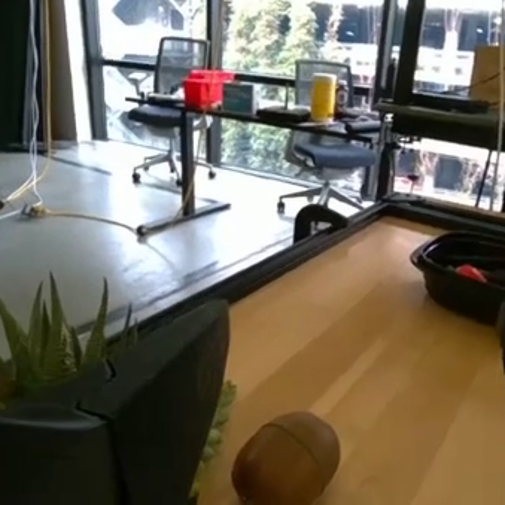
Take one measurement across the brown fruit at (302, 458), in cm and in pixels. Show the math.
Real span ≈ 6.0 cm
Endpoints: (236, 458), (340, 458)
Apparent span = 340 − 236 = 104 px
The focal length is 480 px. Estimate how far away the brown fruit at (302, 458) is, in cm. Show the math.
Depth = focal length × real span / apparent span = 480 × 6.0 / 104 = 27.7 cm
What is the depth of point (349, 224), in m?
0.712
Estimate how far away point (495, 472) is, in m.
0.313
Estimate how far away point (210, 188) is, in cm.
349.8
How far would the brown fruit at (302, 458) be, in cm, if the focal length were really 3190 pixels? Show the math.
Depth = focal length × real span / apparent span = 3190 × 6.0 / 104 = 184.0 cm
